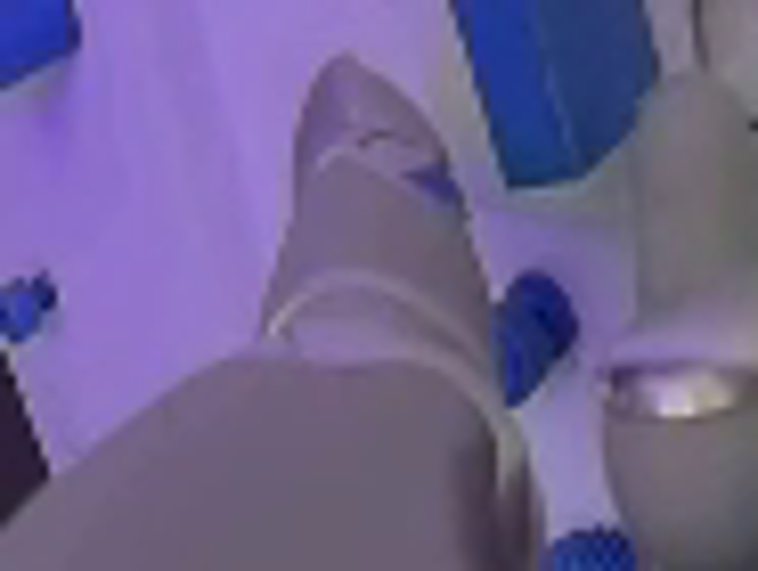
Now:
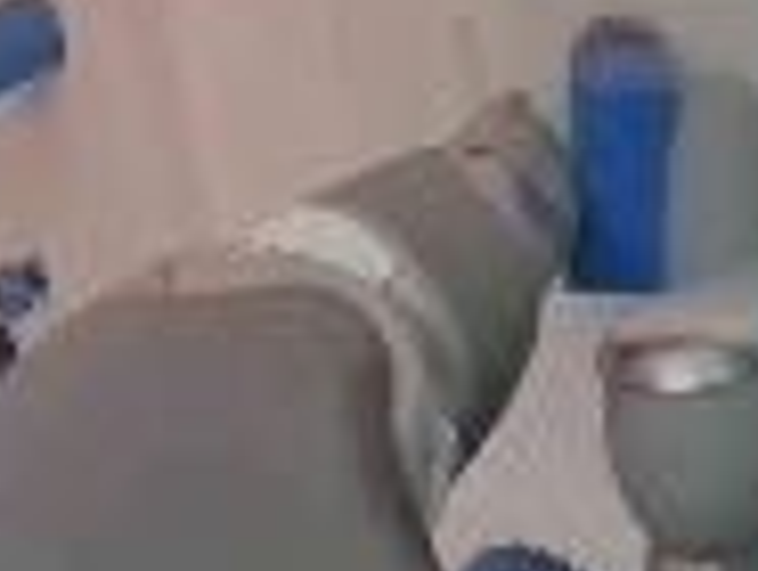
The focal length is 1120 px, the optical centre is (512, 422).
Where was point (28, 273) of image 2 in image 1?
[37, 289]
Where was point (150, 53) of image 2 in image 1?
[177, 27]
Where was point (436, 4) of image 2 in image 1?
out of view
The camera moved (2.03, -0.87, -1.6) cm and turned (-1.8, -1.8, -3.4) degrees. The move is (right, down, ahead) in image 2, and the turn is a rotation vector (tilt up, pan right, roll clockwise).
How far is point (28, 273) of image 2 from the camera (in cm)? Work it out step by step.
In image 1: (37, 289)
Lens distortion: too large to triangulate
Depth by eye ≈ 27.3 cm
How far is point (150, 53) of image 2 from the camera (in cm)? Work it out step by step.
In image 1: (177, 27)
Lens distortion: too large to triangulate
Depth by eye ≈ 21.3 cm
